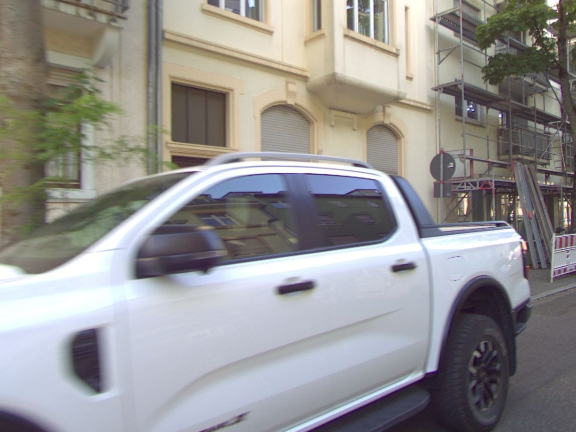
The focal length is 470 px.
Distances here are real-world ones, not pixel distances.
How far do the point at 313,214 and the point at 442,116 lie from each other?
43.2ft

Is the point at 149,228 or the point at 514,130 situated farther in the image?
the point at 514,130

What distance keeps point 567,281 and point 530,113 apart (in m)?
9.17

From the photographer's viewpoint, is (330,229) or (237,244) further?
(237,244)

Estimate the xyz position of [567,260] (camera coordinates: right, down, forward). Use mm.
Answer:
(6635, 1028, 11395)

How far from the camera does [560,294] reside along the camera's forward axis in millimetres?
9295

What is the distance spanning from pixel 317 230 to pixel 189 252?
1275mm

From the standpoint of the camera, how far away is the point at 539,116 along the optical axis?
18561mm

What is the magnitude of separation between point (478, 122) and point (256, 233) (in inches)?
592

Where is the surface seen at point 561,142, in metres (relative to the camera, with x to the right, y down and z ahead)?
(12.24, -3.17, 21.33)

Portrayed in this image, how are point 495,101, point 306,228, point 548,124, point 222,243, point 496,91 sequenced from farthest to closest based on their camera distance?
point 548,124
point 496,91
point 495,101
point 222,243
point 306,228

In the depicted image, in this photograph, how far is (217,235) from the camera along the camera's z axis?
327 cm

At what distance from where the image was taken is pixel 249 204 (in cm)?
228

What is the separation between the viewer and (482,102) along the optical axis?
53.0ft

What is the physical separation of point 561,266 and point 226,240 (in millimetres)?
10489

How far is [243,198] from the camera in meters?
2.26

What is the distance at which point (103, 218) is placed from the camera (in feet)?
6.47

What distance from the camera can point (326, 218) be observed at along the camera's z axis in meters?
2.62

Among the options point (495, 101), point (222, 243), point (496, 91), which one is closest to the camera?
point (222, 243)

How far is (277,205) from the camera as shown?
259 centimetres

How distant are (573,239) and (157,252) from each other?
11.4 meters

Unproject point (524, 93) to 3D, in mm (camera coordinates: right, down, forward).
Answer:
(9443, -4741, 18949)

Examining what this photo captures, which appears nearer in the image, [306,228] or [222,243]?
[306,228]
